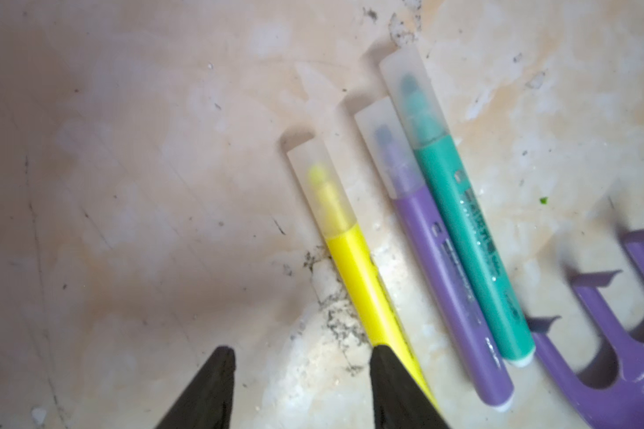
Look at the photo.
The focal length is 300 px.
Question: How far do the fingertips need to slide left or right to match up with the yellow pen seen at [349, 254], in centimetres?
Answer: right by 1.9

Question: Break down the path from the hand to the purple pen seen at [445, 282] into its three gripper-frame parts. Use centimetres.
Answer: right by 5.9, up by 0.3, forward by 3.1

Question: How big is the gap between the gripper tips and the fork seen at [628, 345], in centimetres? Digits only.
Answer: 15.8

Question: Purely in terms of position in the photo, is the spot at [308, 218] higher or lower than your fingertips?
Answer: higher

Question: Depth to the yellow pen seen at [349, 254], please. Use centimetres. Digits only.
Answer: 11.7

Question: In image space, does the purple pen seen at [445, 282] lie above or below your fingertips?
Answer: above

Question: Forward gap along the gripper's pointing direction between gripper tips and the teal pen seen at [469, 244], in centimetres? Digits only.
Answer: 3.7

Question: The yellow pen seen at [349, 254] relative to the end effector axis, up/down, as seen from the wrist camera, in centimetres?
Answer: up by 1.6

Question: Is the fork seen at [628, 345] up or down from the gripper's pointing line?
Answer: down

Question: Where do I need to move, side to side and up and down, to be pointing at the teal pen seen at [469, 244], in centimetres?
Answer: right by 6.8, up by 1.7

